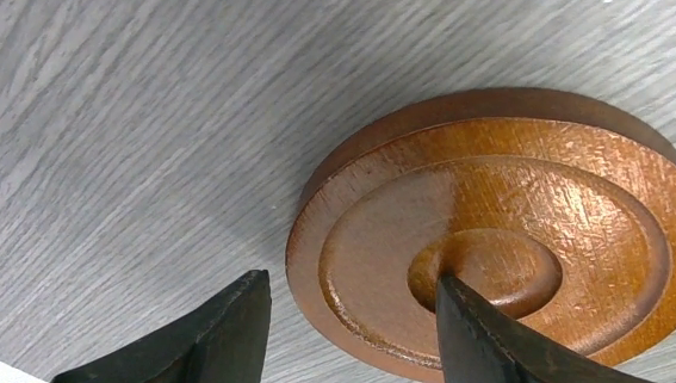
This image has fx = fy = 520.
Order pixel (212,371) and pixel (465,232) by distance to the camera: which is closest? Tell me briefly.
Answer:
Comparing pixel (212,371) with pixel (465,232), the nearer to the camera is pixel (212,371).
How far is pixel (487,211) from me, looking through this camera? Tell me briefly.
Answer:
The range from the camera to pixel (487,211) is 122 mm.
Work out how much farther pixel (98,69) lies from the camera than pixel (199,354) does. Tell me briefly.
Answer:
The extra depth of pixel (98,69) over pixel (199,354) is 36 mm.
